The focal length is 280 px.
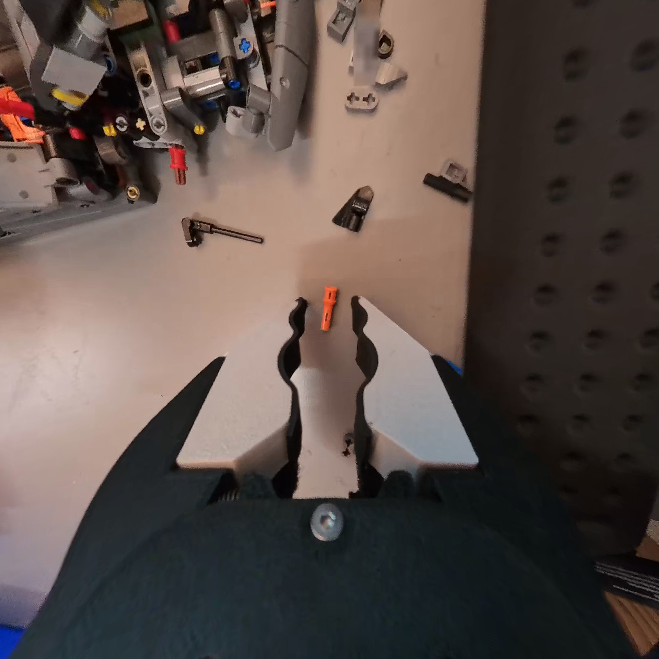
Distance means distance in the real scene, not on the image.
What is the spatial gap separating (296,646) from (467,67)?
193 mm

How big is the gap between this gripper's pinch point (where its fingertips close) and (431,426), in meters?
0.094

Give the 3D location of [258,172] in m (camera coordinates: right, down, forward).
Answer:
(-0.036, -0.081, 0.141)

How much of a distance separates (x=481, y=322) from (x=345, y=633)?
0.442 feet

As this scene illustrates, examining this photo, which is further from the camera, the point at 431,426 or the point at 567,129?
the point at 567,129

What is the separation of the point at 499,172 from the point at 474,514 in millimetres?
133

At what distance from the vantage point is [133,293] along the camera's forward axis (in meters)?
0.163

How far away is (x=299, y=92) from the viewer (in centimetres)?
11.5

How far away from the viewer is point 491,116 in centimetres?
12.0

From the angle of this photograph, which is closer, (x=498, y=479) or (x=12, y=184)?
(x=498, y=479)

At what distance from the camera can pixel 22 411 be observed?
0.626ft

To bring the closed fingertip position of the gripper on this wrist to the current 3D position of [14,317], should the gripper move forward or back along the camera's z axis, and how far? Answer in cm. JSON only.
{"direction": "forward", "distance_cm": 2.2}

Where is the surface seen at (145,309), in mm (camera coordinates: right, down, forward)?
(-110, -12, 165)

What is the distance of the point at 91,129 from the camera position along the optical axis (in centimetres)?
11.8

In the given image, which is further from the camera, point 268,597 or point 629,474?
point 629,474

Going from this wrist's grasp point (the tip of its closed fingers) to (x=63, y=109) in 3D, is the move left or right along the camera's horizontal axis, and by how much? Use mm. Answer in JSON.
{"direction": "left", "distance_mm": 98}

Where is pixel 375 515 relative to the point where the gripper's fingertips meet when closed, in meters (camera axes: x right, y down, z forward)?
(0.008, 0.049, -0.102)

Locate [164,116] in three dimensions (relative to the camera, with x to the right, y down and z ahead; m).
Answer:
(-0.068, -0.088, 0.113)

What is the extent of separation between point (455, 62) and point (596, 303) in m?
0.124

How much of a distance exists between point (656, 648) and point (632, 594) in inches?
1.77

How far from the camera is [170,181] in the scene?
0.479ft

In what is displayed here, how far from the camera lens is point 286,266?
0.499 feet

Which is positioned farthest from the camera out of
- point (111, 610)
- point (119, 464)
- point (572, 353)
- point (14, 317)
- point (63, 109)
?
point (14, 317)

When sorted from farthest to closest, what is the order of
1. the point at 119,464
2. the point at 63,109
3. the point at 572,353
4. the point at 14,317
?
the point at 14,317 → the point at 572,353 → the point at 63,109 → the point at 119,464

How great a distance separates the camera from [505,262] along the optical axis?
0.127 metres

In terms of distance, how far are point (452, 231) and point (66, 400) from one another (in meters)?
0.262

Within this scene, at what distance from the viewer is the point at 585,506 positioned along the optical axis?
149 millimetres
